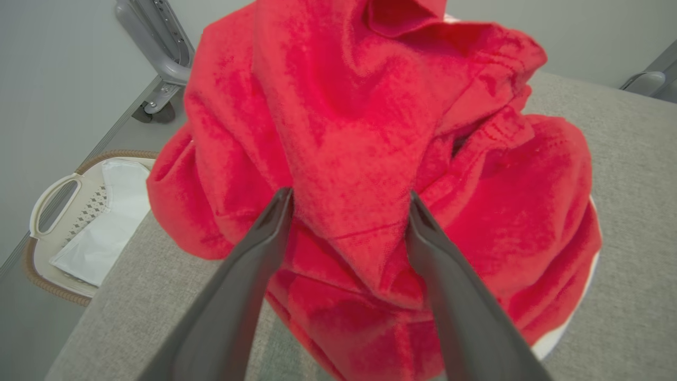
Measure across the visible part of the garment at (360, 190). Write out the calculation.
Actual span ≈ 19.8 cm
Edges: (147, 190), (591, 190)
Apparent span = 591 - 147 = 444 px
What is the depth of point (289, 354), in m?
0.118
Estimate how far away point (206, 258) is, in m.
0.113
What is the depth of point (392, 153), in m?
0.090
